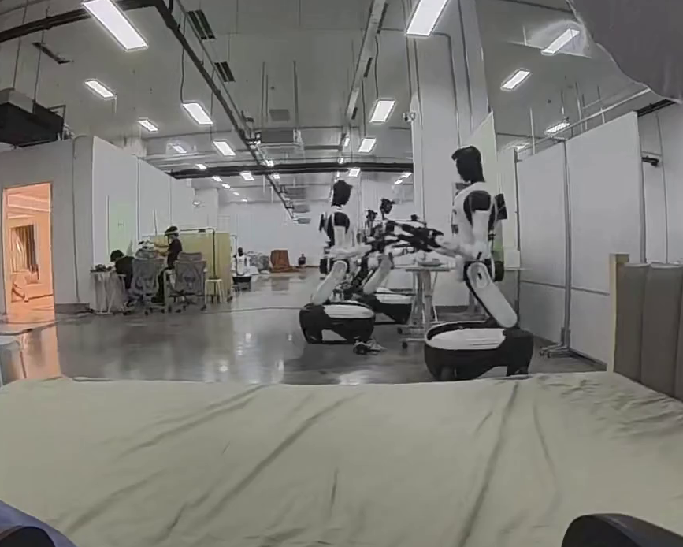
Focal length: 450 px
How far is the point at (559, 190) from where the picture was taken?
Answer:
Approx. 3.63 meters.
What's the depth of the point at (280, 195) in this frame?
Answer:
Approx. 8.56 meters.
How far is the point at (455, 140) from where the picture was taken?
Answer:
Approx. 6.45 meters.
